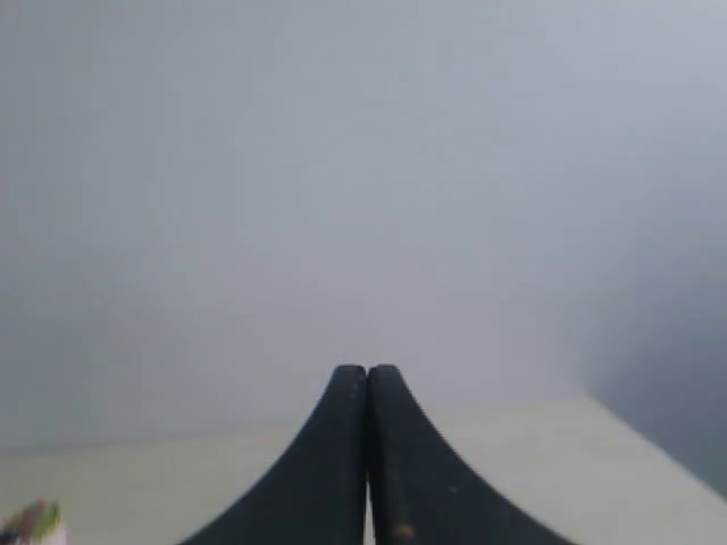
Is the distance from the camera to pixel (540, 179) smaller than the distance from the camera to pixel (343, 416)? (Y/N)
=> N
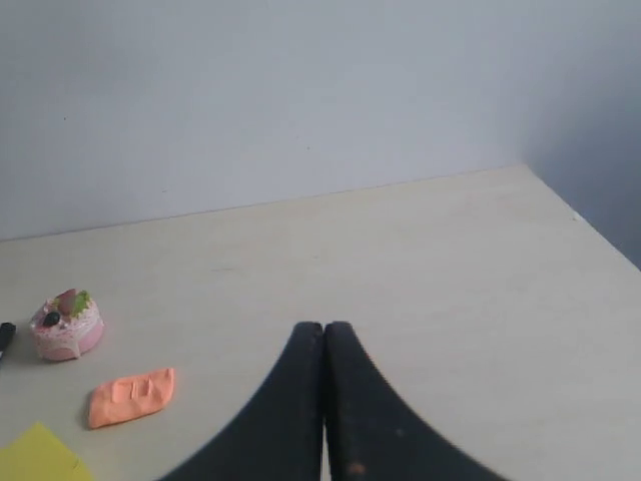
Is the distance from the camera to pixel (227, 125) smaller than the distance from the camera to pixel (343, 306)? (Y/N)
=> N
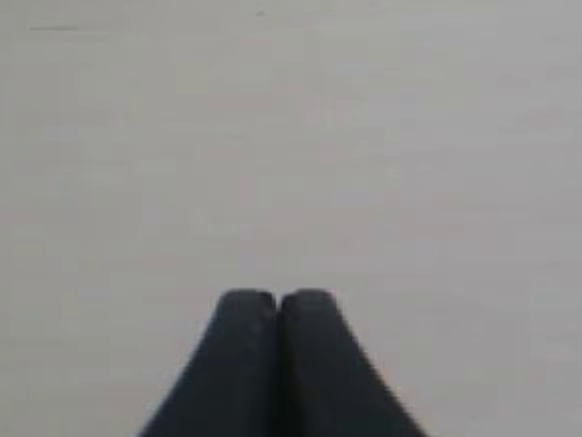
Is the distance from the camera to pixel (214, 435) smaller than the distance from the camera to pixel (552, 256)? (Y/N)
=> Y
